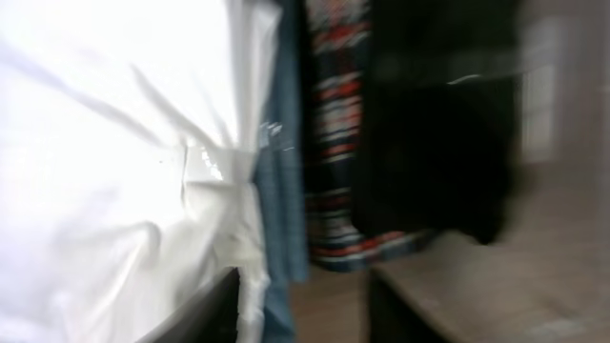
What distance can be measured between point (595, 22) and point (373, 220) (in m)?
0.308

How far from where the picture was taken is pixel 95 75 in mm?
156

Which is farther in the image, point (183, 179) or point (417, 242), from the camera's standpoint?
point (417, 242)

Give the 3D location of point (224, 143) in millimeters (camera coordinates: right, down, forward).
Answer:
(-47, -17, 179)

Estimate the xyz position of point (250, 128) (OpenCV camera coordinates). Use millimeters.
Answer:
(-33, -26, 184)

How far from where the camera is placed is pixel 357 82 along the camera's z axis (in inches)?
7.33

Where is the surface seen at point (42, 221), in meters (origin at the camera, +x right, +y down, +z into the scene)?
(-0.137, 0.026, 0.159)

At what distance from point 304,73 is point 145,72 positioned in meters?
0.088

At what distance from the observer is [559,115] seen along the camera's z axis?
303 mm

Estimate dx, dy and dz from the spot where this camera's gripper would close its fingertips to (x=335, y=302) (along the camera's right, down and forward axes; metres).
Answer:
(0.026, 0.077, 0.168)

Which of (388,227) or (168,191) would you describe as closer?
(168,191)

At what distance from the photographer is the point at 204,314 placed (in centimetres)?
6.5

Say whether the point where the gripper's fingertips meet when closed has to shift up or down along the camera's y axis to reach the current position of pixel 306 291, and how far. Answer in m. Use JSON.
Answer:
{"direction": "down", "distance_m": 0.066}

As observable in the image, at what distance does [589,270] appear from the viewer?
0.327 m

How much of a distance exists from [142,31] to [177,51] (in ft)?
0.061

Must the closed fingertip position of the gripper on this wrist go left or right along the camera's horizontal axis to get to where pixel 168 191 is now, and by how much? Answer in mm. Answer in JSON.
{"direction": "left", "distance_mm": 77}

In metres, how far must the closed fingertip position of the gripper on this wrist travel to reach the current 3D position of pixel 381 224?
0.111

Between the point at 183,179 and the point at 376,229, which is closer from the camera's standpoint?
the point at 183,179

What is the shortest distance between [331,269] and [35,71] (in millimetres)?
207

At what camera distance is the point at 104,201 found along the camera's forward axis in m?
0.165

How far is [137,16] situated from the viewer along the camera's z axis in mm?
154

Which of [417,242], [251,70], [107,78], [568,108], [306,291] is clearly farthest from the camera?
[568,108]

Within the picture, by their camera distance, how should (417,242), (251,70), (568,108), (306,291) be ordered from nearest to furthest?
(251,70)
(417,242)
(306,291)
(568,108)

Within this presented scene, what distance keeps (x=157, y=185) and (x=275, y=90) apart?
8.7 centimetres

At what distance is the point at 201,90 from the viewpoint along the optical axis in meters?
0.170

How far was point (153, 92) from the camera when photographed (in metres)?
0.163
